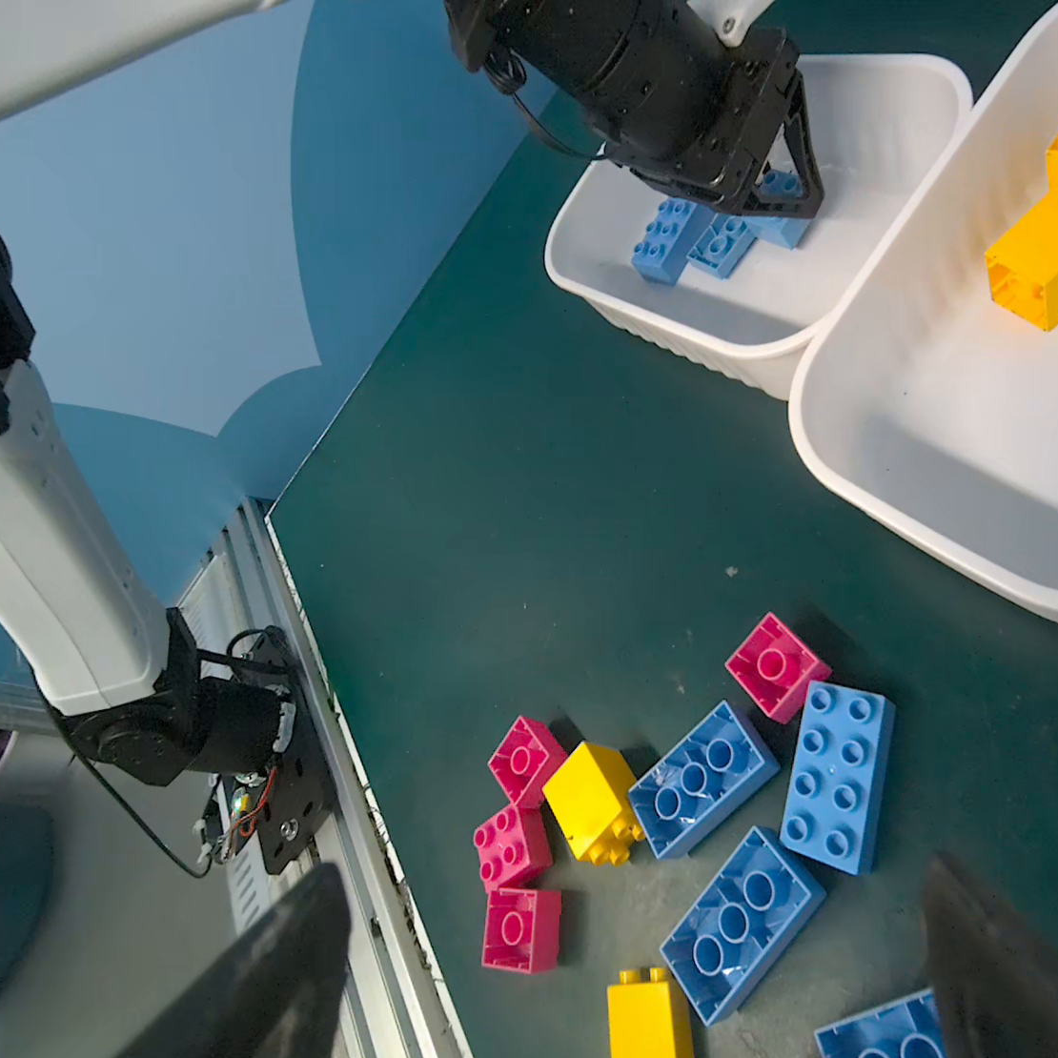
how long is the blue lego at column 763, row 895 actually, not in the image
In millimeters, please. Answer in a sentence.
Taking its longest dimension, the blue lego at column 763, row 895 measures about 67 millimetres.

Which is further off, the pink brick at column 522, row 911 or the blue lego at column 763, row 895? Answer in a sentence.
Between the pink brick at column 522, row 911 and the blue lego at column 763, row 895, the more distant from the lens is the pink brick.

